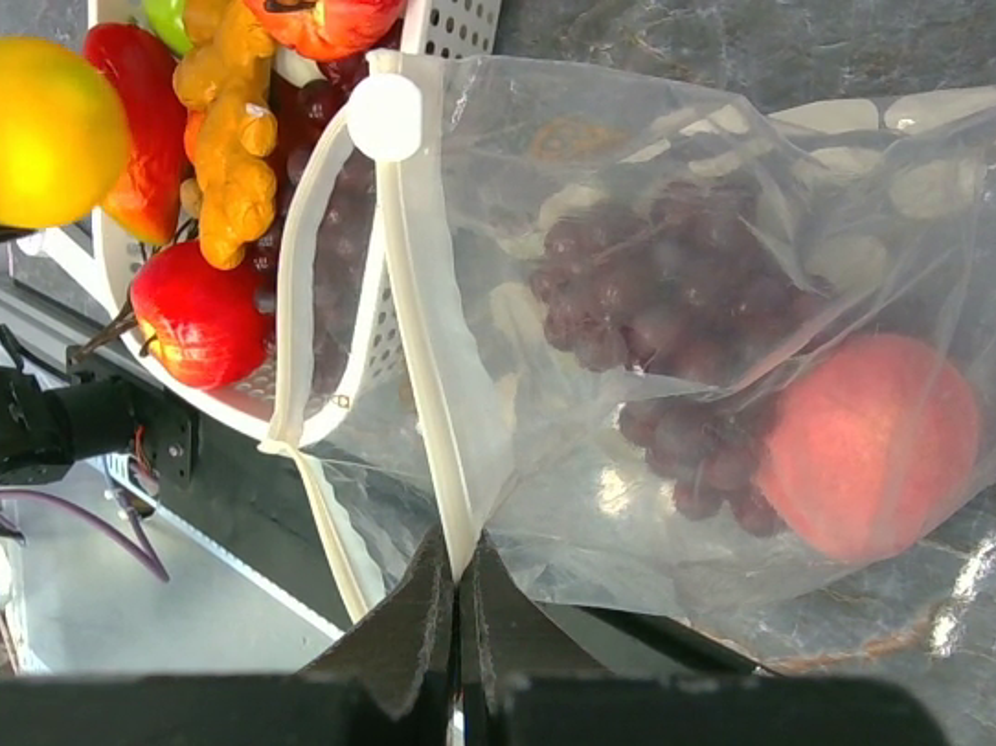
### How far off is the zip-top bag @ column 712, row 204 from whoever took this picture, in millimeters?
The camera is 294 mm from the zip-top bag @ column 712, row 204.

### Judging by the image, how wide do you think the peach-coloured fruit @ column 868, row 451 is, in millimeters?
The peach-coloured fruit @ column 868, row 451: about 85 mm.

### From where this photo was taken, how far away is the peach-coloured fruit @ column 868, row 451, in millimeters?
Maybe 271 mm.

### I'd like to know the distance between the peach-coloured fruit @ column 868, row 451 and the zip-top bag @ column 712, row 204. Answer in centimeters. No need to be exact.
About 12 cm apart.

